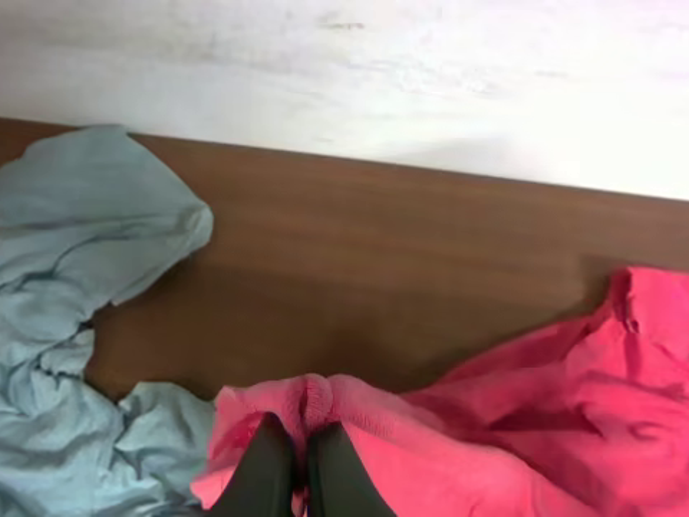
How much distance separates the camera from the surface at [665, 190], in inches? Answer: 21.1 in.
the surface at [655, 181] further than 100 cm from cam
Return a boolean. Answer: False
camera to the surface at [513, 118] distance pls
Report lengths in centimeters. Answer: 45.8 cm.
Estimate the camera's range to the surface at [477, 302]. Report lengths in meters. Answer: 0.473 m.
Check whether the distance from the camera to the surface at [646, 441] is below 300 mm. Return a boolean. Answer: False
